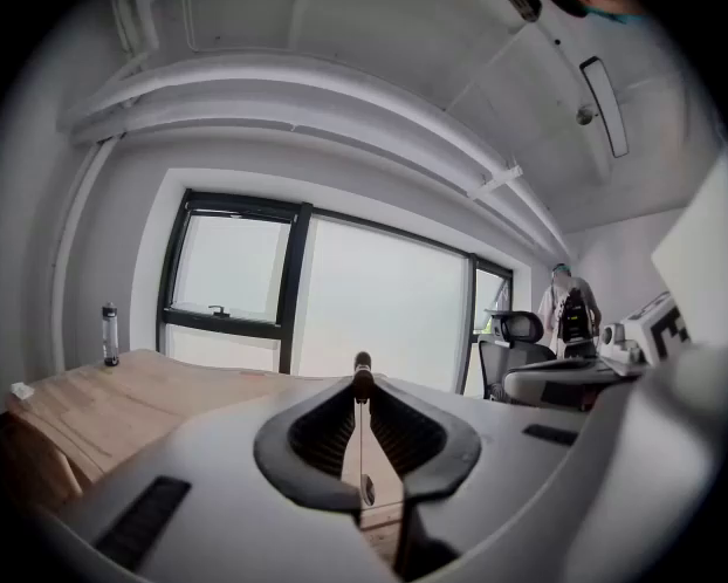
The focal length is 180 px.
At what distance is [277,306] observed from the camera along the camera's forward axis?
1.077m

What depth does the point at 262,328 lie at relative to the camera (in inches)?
40.72

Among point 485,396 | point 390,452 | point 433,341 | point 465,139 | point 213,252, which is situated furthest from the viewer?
point 433,341

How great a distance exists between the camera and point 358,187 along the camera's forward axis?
1.005 metres

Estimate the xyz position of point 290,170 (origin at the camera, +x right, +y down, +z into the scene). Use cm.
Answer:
(-42.3, -70.8, 86.5)

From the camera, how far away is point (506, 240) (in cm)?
156.0

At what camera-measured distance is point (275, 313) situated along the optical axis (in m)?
1.128

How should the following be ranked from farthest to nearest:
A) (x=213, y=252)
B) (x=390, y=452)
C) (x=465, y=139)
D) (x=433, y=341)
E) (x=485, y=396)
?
(x=433, y=341) > (x=213, y=252) > (x=485, y=396) > (x=465, y=139) > (x=390, y=452)

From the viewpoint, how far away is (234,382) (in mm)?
591

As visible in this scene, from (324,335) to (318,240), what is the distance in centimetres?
70.1

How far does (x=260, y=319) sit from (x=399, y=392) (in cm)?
124.3

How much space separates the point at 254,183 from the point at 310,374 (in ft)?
4.418

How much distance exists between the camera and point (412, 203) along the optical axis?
44.79 inches

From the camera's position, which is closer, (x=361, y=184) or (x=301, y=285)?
(x=361, y=184)

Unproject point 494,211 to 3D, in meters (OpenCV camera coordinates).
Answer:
(1.147, -0.702, 1.273)

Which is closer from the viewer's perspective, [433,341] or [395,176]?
[395,176]

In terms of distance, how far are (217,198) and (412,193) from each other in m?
1.402

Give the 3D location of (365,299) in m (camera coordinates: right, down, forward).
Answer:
(0.014, 0.059, 1.358)

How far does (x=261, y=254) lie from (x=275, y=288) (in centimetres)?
25.8

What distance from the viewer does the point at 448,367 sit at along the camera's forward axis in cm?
162.0

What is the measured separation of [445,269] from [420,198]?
0.775 meters

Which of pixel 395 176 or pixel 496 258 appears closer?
pixel 395 176

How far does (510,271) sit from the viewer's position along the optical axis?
1989mm
